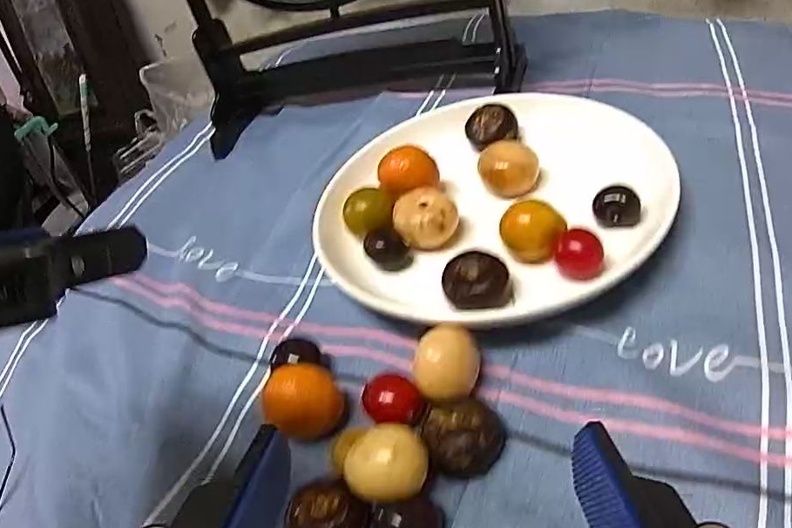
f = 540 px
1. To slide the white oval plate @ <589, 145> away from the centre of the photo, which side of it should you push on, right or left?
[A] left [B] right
A
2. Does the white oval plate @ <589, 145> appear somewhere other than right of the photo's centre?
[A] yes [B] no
B
